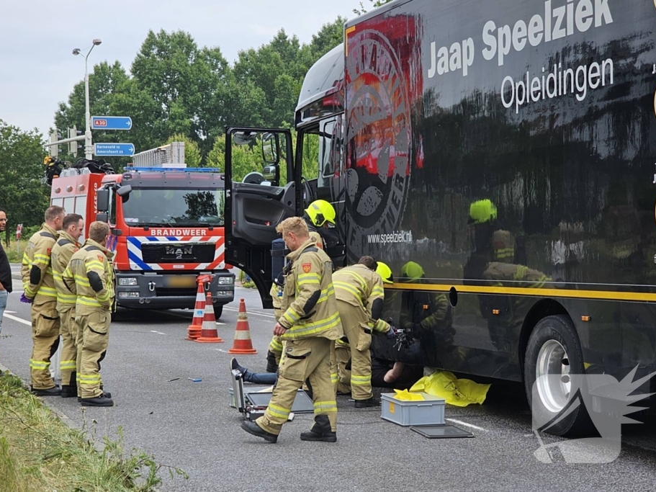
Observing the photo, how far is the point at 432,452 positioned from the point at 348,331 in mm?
2192

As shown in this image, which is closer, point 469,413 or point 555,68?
point 555,68

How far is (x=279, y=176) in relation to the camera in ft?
41.8

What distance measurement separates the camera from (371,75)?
1005 cm

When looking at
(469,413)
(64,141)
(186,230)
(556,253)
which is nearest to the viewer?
(556,253)

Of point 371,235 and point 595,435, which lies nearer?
point 595,435

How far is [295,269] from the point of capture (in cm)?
763

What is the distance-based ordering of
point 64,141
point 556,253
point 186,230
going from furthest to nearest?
point 64,141 → point 186,230 → point 556,253

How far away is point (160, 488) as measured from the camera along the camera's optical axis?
240 inches

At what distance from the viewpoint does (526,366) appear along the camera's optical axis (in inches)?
308

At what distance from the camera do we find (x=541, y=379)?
772cm

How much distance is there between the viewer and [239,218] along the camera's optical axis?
13000 mm

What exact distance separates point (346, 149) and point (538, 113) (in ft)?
10.7

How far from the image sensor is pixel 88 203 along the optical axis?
2028 cm

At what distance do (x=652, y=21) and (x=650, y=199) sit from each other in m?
1.20

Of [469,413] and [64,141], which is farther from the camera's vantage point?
[64,141]

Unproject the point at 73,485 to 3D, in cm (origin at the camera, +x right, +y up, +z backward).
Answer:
(-150, -142, -572)

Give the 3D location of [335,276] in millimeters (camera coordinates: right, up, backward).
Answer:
(69, -291, -9305)

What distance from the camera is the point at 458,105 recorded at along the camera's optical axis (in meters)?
8.68

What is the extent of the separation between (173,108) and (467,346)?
72819mm

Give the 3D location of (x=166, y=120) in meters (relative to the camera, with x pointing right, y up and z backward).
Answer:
(-13.30, 10.33, -79.69)

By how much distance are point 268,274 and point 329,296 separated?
5.56 metres

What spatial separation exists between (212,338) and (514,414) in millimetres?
7424
